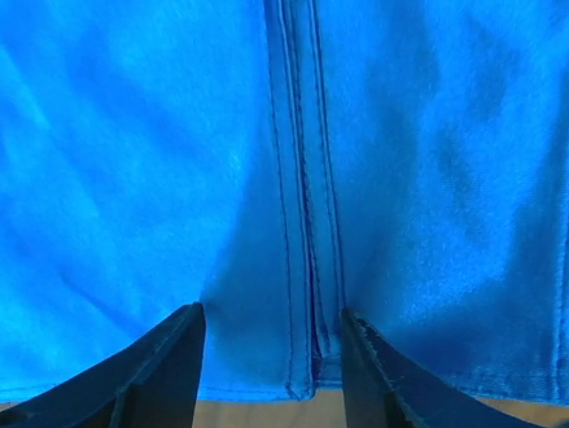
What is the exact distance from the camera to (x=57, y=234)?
15.8 cm

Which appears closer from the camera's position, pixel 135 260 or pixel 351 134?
pixel 351 134

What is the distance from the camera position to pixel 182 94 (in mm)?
139

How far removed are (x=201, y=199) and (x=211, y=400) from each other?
0.228 ft

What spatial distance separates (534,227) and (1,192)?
0.510 feet

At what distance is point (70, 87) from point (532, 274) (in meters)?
0.138

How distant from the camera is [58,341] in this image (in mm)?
167

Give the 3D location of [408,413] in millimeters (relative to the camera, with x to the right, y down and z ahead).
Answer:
(19, 30, 74)

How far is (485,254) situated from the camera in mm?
138

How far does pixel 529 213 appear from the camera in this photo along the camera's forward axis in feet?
0.435

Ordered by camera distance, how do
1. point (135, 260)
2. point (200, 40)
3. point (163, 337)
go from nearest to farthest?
point (163, 337)
point (200, 40)
point (135, 260)

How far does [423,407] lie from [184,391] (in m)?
0.065

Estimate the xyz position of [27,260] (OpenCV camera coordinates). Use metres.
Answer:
(-0.081, 0.015, 0.161)

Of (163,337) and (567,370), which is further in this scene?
(567,370)

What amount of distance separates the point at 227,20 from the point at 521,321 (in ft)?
0.376

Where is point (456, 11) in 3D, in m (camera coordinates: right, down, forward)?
(0.041, -0.049, 0.122)

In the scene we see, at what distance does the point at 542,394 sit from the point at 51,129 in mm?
161

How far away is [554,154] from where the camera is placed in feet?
0.417

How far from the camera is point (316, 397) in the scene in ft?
0.554

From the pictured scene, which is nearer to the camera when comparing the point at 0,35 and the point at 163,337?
the point at 163,337

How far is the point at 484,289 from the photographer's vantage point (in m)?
0.140

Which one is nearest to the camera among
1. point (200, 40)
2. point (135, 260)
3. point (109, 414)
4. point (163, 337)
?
point (109, 414)

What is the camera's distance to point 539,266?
0.135 meters
